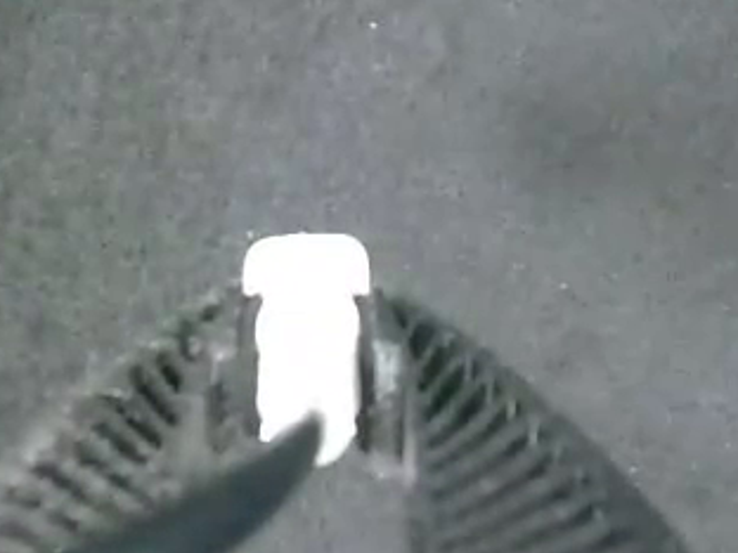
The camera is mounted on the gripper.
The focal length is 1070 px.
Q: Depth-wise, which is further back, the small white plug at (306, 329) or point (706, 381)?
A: point (706, 381)
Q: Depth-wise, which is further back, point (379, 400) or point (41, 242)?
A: point (41, 242)
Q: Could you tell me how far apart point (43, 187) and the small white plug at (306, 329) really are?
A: 8.0 centimeters
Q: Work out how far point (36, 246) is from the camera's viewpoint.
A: 18.7 centimeters
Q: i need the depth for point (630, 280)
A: 19.3 centimeters
